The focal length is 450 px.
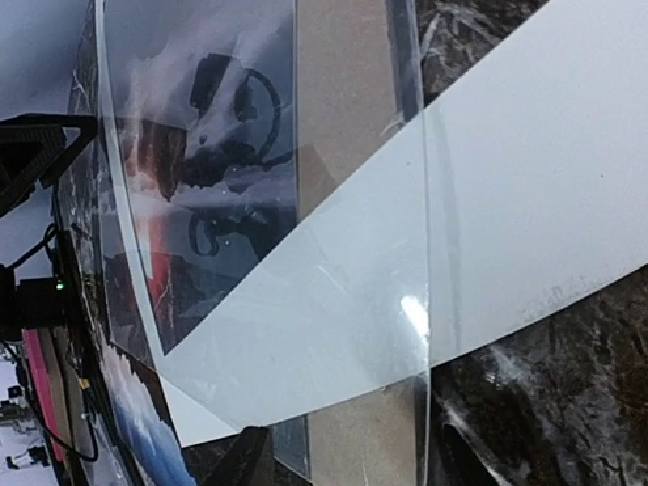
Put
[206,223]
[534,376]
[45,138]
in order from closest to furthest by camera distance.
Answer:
1. [534,376]
2. [206,223]
3. [45,138]

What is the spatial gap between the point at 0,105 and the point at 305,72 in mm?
560

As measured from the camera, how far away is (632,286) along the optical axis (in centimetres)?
6.8

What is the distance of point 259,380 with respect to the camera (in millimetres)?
160

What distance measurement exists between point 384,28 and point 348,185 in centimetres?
4.3

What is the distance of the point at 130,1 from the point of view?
0.880ft

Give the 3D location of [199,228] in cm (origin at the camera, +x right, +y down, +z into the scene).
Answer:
(-5.3, -0.6, 18.6)

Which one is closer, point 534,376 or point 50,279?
point 534,376

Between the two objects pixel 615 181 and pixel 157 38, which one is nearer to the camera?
pixel 615 181

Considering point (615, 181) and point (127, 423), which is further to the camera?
point (127, 423)

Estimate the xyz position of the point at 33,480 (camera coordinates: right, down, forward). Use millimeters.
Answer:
(-2249, 1845, 2644)

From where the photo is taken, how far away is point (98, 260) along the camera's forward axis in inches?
13.96

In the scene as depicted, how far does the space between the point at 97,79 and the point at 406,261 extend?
0.368m

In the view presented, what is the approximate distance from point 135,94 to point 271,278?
175 millimetres

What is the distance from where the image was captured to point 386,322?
112 mm

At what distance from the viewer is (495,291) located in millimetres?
88

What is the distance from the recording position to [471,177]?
90 millimetres

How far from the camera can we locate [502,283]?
87 millimetres

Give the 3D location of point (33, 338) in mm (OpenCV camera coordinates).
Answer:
(-538, 182, 702)

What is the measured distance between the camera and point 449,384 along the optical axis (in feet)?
0.331

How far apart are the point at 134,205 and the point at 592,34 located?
0.255 meters

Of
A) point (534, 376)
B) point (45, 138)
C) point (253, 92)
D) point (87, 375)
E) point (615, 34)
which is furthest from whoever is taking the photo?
point (87, 375)

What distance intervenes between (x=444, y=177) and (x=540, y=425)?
5.9 cm
